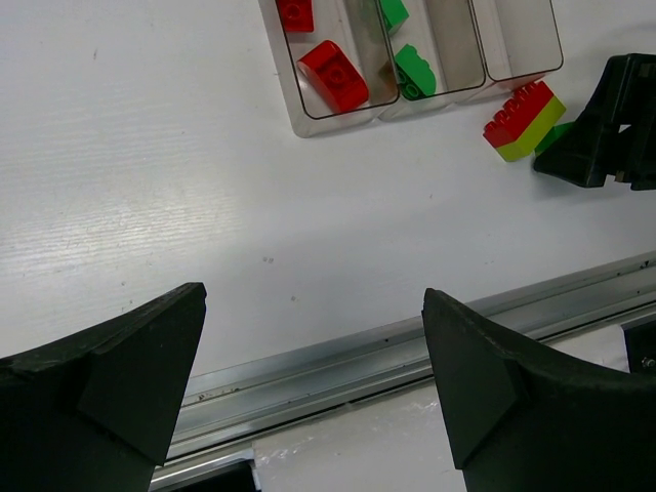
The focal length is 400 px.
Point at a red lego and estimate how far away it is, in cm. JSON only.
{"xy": [326, 67], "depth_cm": 33.3}
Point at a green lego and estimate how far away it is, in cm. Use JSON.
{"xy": [417, 81], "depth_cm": 34.0}
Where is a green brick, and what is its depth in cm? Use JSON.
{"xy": [557, 132], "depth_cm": 37.7}
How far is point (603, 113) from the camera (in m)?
0.320
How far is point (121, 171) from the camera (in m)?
0.318
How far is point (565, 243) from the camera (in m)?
0.421
